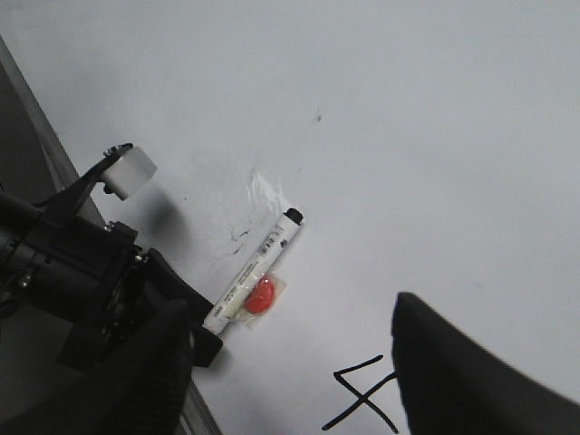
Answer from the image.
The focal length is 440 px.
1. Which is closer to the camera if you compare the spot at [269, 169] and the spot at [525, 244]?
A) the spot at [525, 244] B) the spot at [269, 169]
A
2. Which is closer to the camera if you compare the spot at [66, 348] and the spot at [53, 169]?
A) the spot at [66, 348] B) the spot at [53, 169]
A
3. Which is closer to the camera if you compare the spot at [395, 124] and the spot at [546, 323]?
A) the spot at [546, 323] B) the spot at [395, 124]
A
